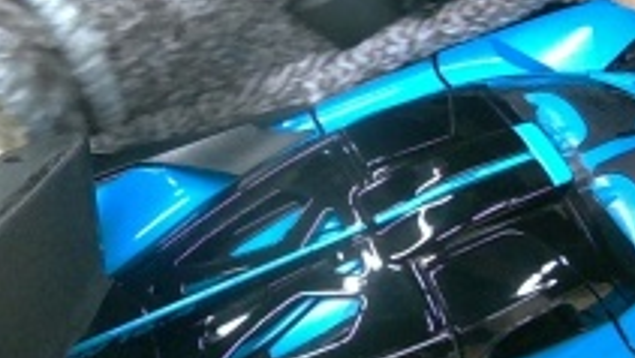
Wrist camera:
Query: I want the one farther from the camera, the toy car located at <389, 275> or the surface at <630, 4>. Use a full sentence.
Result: In terms of distance to the camera, between the toy car located at <389, 275> and the surface at <630, 4> the larger belongs to the surface at <630, 4>.
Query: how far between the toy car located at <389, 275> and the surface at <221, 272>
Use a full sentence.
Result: Measured point to point, the toy car located at <389, 275> and the surface at <221, 272> are 2.4cm apart.
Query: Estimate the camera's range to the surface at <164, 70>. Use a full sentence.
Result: Relative to the camera, the surface at <164, 70> sits at a depth of 10.3cm.
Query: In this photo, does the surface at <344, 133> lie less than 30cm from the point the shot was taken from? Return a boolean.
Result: true
